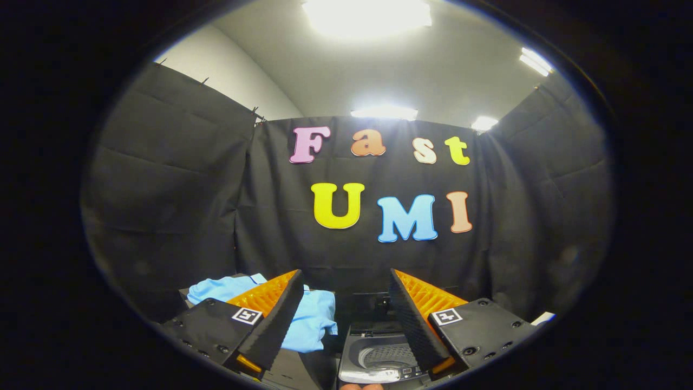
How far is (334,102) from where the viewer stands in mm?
2498

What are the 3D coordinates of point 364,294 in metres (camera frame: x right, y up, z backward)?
(0.041, -0.327, -0.480)

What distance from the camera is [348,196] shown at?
3.566 ft

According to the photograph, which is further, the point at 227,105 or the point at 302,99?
the point at 302,99

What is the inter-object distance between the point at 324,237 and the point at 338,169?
0.495 metres

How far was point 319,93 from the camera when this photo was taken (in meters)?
2.275

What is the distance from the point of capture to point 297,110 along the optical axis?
254.4 cm

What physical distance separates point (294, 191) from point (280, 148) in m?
0.387

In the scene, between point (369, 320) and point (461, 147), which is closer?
point (369, 320)

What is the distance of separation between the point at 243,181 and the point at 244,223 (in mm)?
330

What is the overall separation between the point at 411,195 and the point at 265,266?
1015 millimetres

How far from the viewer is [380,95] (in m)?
2.254

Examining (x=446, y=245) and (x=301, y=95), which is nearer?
(x=446, y=245)

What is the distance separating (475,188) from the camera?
40.18 inches

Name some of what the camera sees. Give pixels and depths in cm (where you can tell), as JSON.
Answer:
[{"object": "small grey top-loading washing machine", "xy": [379, 360]}, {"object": "light blue garment", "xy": [311, 317], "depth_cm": 31.7}]

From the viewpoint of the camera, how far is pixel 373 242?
3.285ft

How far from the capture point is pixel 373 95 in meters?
2.254

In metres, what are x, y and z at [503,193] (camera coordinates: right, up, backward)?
(0.994, 0.070, -0.843)
